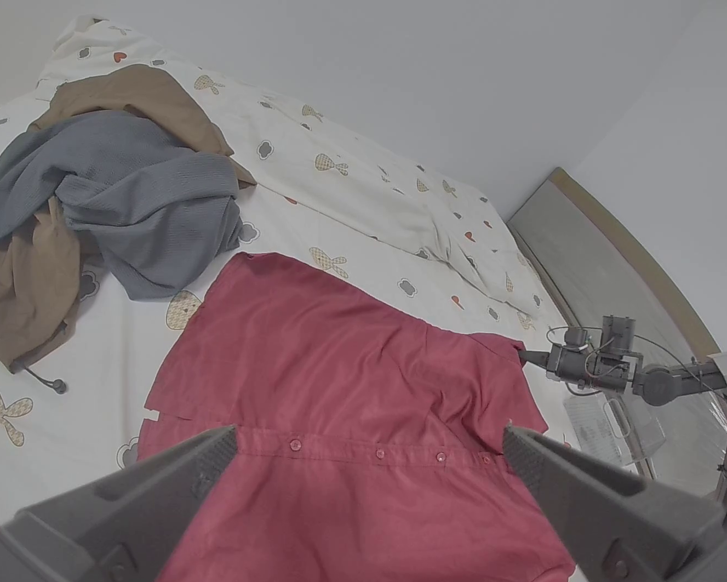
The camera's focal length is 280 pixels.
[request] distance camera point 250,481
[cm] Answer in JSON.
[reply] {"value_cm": 22.8}
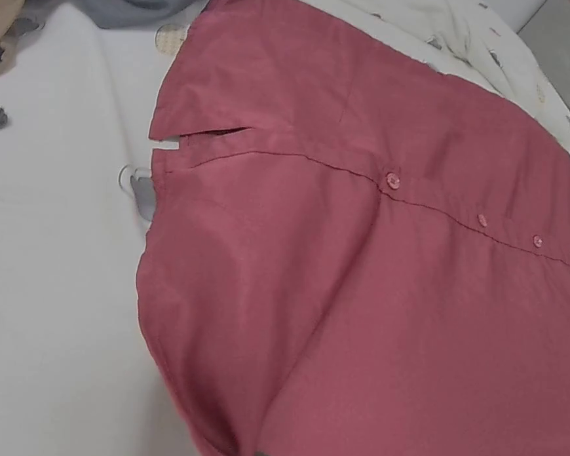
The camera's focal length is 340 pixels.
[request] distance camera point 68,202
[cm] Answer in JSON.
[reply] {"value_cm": 14.6}
